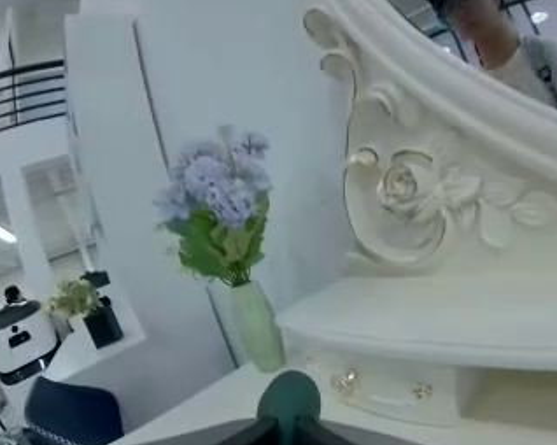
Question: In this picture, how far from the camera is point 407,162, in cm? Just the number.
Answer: 23.8

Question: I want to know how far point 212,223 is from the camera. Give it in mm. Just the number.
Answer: 278

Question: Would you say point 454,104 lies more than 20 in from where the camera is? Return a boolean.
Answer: False

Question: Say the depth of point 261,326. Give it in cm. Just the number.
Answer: 31.8

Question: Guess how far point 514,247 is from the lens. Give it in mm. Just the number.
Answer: 182

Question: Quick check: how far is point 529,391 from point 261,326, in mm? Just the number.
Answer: 297

